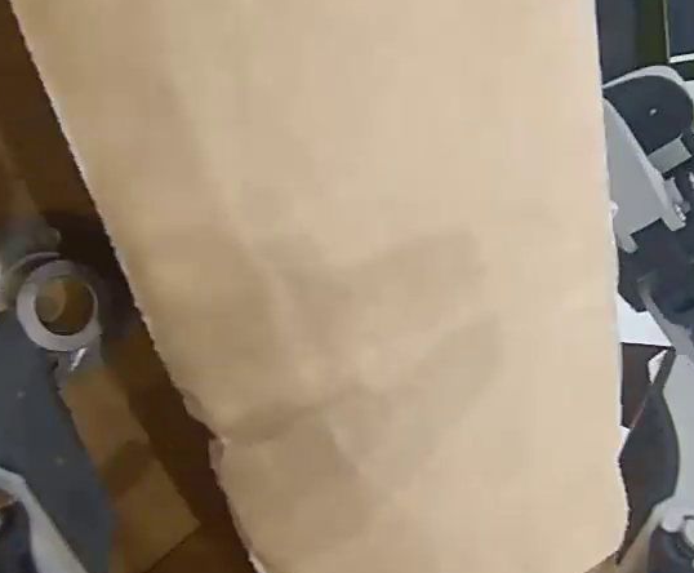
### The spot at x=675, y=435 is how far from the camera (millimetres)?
99

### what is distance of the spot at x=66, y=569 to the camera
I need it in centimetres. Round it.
8

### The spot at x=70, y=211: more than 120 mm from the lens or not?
Yes.

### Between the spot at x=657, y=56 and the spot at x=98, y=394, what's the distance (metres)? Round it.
1.13

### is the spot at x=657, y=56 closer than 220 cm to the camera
Yes.

